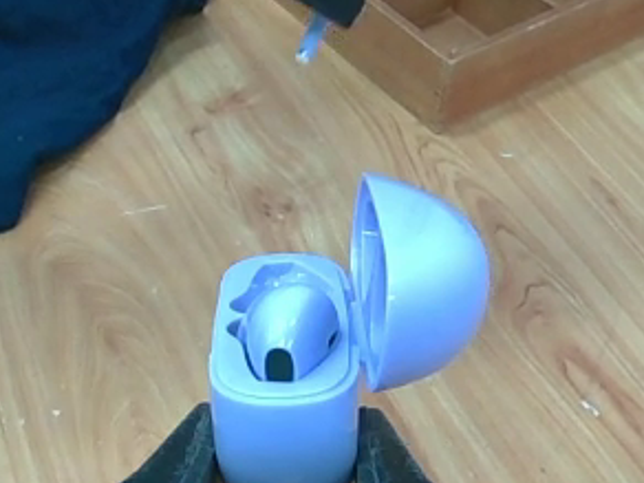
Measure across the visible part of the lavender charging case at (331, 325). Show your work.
Real size ≈ 4.8 cm
Endpoints: (218, 469), (435, 196)
Size in the image = √((435 − 218)² + (469 − 196)²) = 349 px
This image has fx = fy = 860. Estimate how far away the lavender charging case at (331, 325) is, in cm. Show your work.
Depth = focal length × real size / size in the image = 860 × 4.8 / 349 = 11.8 cm
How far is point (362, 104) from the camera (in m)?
0.500
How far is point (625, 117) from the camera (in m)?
0.505
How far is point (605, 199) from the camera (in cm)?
46.1
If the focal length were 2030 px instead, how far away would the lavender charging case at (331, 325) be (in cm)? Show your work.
Depth = focal length × real size / size in the image = 2030 × 4.8 / 349 = 27.9 cm
